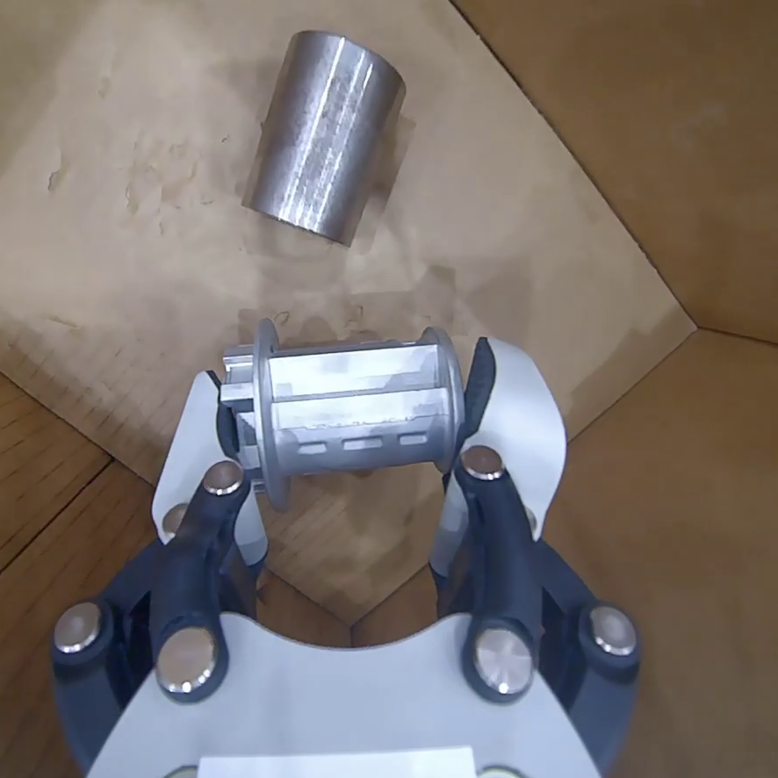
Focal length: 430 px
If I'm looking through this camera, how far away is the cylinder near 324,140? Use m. Approximately 0.126 m.
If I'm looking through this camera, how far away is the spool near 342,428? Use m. Approximately 0.107 m.
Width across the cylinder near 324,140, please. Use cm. 3.9 cm or so.
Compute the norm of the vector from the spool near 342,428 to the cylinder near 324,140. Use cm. roughly 8.5 cm
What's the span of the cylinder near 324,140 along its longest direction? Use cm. About 5.5 cm, I think.
